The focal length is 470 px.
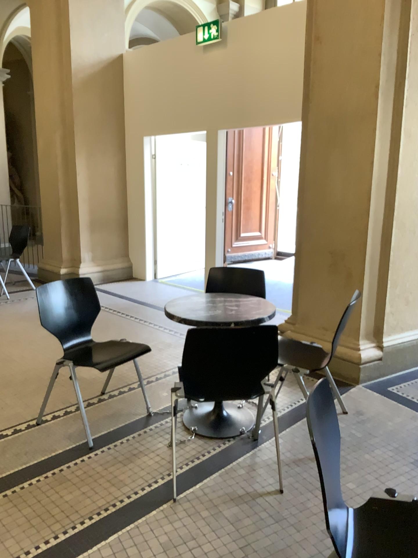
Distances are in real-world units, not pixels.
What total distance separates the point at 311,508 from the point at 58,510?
111cm

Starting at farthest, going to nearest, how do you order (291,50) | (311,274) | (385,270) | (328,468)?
(291,50) → (311,274) → (385,270) → (328,468)

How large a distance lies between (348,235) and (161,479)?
209 centimetres

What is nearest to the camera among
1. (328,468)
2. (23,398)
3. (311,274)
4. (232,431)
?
(328,468)

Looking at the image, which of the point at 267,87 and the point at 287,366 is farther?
the point at 267,87

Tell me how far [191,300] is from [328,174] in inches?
56.2

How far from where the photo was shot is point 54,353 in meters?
3.90

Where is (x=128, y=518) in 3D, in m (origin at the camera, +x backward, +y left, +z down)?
(-2.00, 0.35, 1.03)

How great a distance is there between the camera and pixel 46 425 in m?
2.71

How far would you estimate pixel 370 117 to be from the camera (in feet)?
10.3

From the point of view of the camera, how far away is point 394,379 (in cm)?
338

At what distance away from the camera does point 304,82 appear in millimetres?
3461

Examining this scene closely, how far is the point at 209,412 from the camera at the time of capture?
2.76 meters

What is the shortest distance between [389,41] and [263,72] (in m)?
1.95

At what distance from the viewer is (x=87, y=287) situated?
9.84 ft

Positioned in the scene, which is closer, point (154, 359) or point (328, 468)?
point (328, 468)

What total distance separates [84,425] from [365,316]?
2119 mm

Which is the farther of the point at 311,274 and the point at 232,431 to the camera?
the point at 311,274

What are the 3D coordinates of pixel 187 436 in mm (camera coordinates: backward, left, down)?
(-2652, 129, 901)

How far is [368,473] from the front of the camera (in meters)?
2.32

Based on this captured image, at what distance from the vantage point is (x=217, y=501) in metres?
2.11

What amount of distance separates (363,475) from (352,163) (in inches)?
79.8

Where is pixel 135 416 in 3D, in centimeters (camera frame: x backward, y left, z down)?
(-287, 46, 85)
